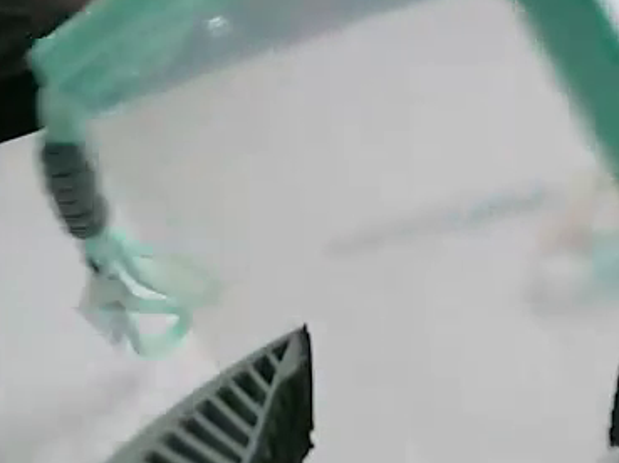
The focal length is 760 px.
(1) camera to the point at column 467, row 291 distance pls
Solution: around 37.9cm
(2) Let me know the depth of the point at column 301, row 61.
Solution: around 56.7cm
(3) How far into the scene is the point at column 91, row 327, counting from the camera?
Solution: around 38.1cm
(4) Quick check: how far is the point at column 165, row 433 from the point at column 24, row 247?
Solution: around 35.7cm
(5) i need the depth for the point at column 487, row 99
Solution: around 50.9cm
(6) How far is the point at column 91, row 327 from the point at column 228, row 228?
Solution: around 9.1cm
